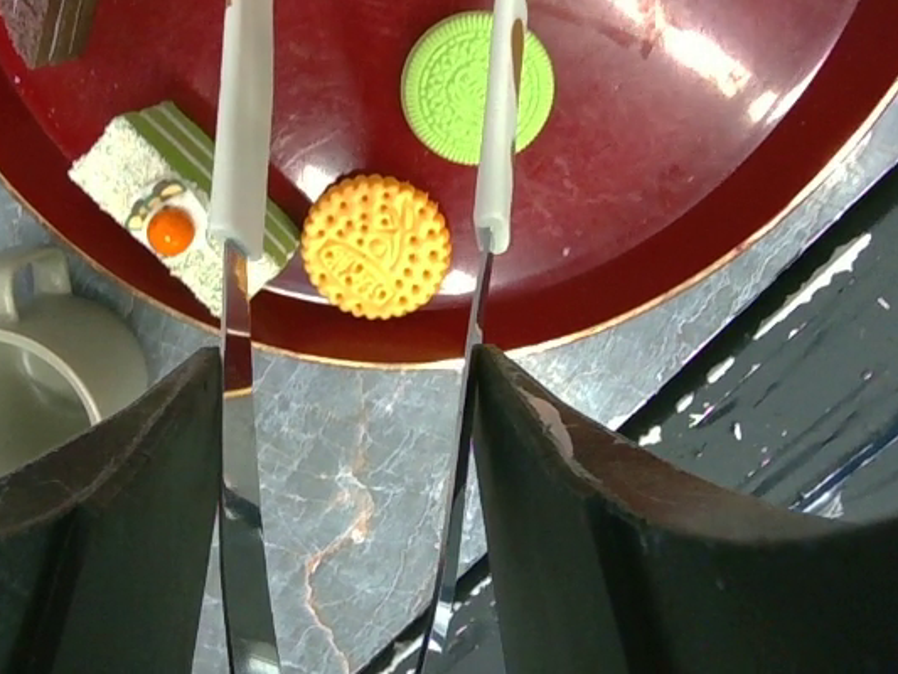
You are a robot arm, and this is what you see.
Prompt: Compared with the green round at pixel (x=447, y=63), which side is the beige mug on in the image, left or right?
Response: Left

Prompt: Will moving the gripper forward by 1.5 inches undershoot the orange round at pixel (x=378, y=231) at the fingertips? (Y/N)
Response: Y

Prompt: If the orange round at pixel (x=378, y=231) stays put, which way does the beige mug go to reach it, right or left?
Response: Right

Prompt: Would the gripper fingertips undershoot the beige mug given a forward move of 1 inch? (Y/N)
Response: Y

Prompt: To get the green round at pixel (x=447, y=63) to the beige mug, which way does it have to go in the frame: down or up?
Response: Down

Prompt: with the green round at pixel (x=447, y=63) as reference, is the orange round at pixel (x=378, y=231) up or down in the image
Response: Down

